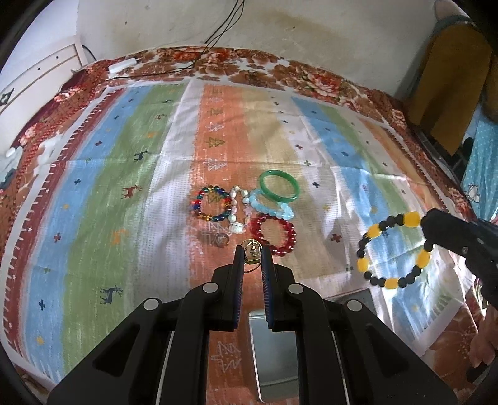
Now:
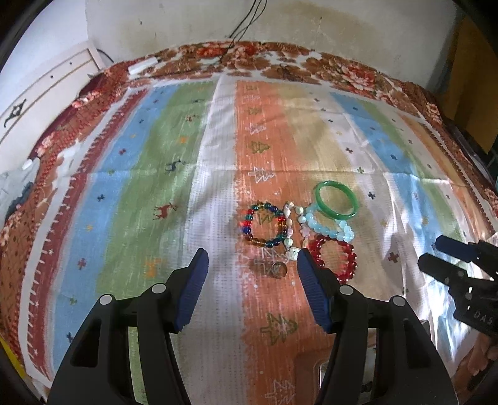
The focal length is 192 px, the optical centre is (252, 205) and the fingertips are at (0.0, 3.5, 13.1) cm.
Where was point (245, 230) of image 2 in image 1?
[195, 207]
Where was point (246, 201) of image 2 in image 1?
[199, 185]
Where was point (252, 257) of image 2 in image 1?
[199, 229]
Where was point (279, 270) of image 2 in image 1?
[222, 241]
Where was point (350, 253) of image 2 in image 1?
[290, 230]
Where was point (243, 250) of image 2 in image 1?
[192, 223]
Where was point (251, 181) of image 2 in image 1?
[205, 169]
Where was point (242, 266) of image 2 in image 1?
[191, 236]
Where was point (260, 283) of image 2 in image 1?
[205, 251]
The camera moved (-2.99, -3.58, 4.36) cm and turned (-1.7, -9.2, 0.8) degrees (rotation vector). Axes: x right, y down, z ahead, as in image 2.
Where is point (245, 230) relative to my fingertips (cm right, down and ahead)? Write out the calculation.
Same point in image 1: (195, 207)
Lens distortion: small
With the camera's turn undone = (195, 207) rotated by (1.7, 9.2, -0.8) degrees = (227, 202)
Disparity in y = 202 - 230 = -28 px
Pixels from centre = 202 - 205 = -3 px
Depth = (focal length × move down - pixels from centre × move ahead) / disparity = (192 × (-3.58) - (-3) × 4.36) / (-28) = (-687.36 - (-13.08)) / (-28) = -674.28 / (-28) = 24.1 cm
Right of the camera = (x - centre x) × depth / focal length = (245 - 252) × 24.1 / 192 = -0.9 cm
Down from the camera = (y - centre y) × depth / focal length = (230 - 205) × 24.1 / 192 = 3.1 cm
Offset = (right, down, depth) - fingertips = (-0.9, 3.1, 24.1) - (0.0, 3.5, 13.1) = (-0.9, -0.4, 11.0) cm
Between the fingers? no
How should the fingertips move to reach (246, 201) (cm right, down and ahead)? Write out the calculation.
Same point in image 1: (199, 185)
Lens distortion: small
With the camera's turn undone = (199, 185) rotated by (1.7, 9.2, -0.8) degrees = (231, 180)
Disparity in y = 180 - 201 = -21 px
Pixels from centre = 180 - 205 = -25 px
Depth = (focal length × move down - pixels from centre × move ahead) / disparity = (192 × (-3.58) - (-25) × 4.36) / (-21) = (-687.36 - (-109)) / (-21) = -578.36 / (-21) = 27.5 cm
Right of the camera = (x - centre x) × depth / focal length = (246 - 252) × 27.5 / 192 = -0.9 cm
Down from the camera = (y - centre y) × depth / focal length = (201 - 205) × 27.5 / 192 = -0.6 cm
Offset = (right, down, depth) - fingertips = (-0.9, -0.6, 27.5) - (0.0, 3.5, 13.1) = (-0.9, -4.1, 14.4) cm
Between the fingers? no
